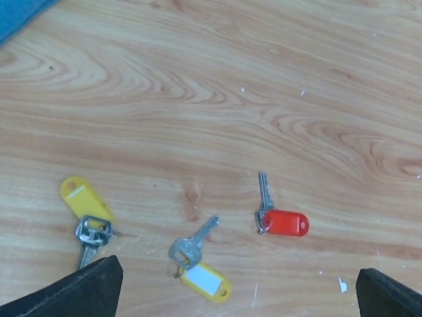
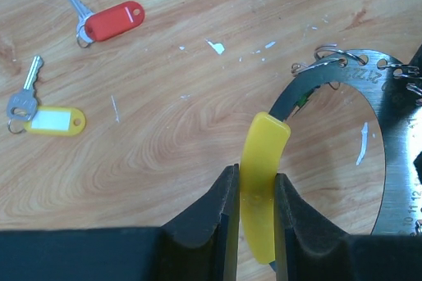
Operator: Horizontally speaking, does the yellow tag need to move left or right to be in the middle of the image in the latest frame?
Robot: right
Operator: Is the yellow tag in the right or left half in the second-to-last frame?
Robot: left
